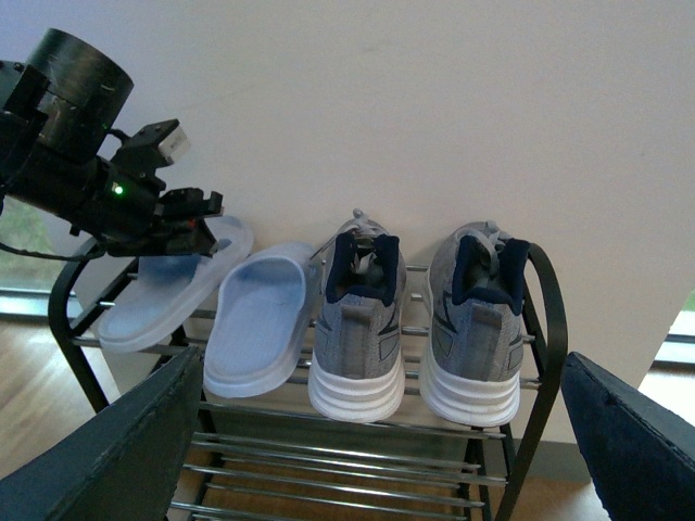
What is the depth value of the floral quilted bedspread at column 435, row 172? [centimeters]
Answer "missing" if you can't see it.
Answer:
missing
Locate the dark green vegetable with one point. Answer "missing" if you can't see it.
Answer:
missing
